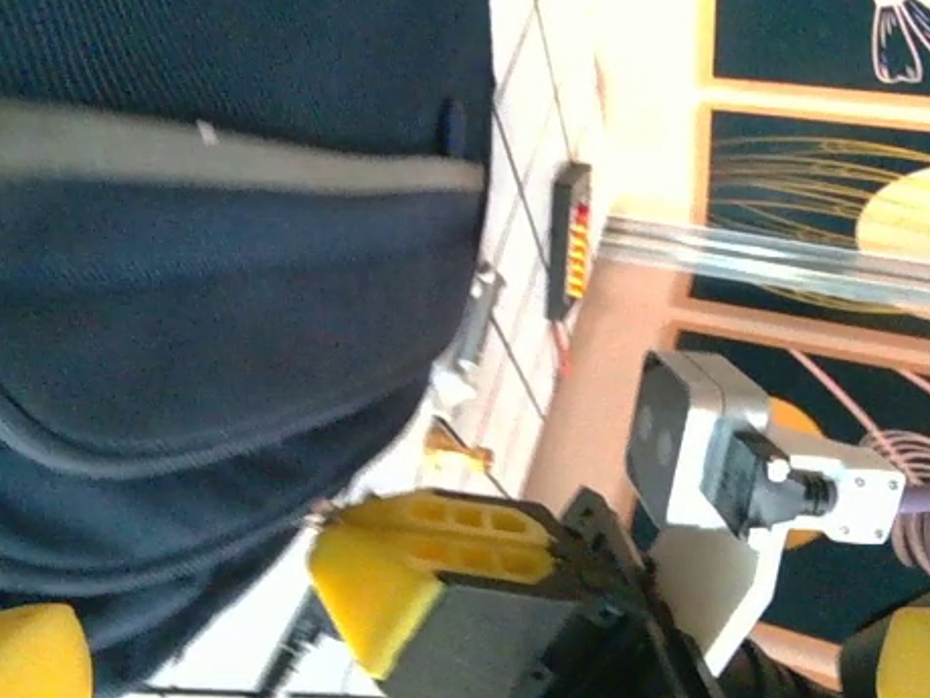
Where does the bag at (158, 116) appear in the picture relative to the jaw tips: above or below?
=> above
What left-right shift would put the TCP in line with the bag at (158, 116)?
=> 59 millimetres left
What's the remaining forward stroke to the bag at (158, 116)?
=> 82 millimetres
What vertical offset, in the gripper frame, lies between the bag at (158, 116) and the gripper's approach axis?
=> 46 millimetres up
